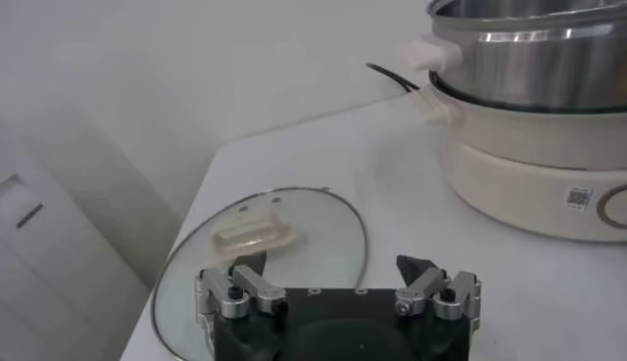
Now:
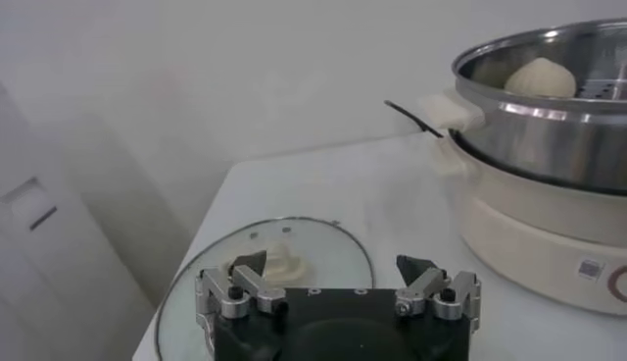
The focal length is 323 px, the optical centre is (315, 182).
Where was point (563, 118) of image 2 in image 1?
[545, 38]
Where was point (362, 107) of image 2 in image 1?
[344, 73]
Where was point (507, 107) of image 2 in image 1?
[487, 38]
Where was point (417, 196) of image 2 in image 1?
[406, 155]
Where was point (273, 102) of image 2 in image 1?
[253, 76]
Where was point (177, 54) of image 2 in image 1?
[147, 34]
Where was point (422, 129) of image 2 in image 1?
[407, 90]
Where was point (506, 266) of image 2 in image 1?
[497, 209]
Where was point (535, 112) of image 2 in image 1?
[516, 37]
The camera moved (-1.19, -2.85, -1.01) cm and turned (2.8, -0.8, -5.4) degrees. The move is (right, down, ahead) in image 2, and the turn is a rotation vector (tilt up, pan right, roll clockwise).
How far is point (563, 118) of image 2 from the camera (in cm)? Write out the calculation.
In image 1: (545, 38)
Lens distortion: small
Without the rotation = (545, 38) rotated by (-2.8, 0.8, 5.4) degrees = (559, 77)
Shift in y = 77 − 118 = -41 px
Pixels from centre = 77 − 182 = -105 px
Depth = (focal length × move down − pixels from centre × move ahead) ÷ shift = (323 × (-2.85) − (-105) × (-1.01)) ÷ (-41) = (-920.55 − 106.05) ÷ (-41) = -1026.6 ÷ (-41) = 25.0 cm
